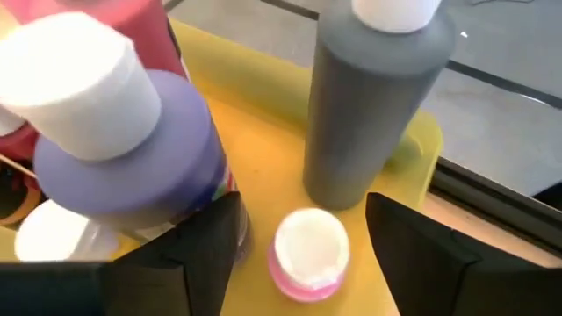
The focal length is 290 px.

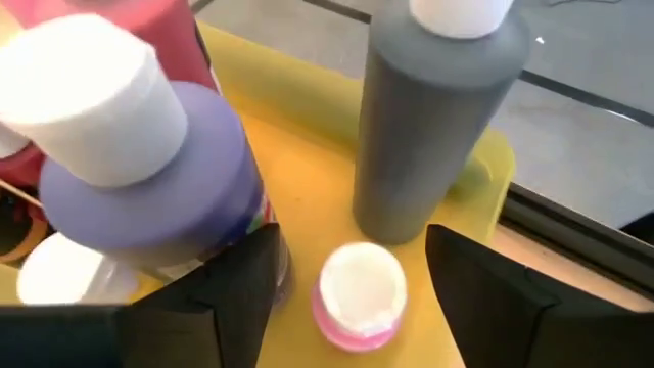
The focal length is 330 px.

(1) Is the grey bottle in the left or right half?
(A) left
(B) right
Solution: B
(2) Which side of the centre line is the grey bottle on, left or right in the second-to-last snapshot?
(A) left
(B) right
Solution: B
